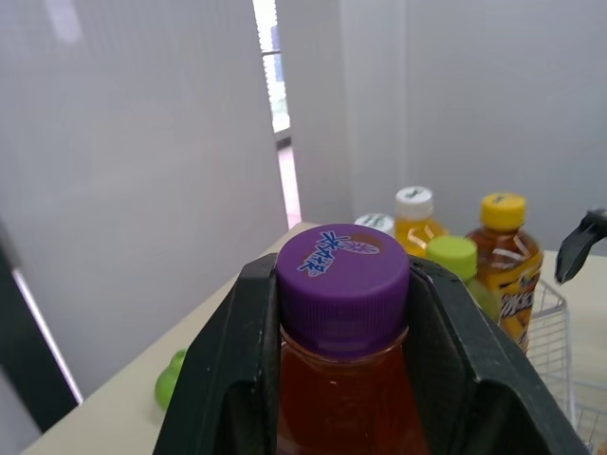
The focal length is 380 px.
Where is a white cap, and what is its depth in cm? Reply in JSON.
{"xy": [413, 199], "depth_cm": 29.3}
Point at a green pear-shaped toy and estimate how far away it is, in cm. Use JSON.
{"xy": [167, 379], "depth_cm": 48.0}
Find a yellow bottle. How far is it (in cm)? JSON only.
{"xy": [415, 227], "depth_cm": 29.6}
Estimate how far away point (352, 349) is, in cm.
7.7
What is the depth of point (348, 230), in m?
0.098
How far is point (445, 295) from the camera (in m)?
0.072
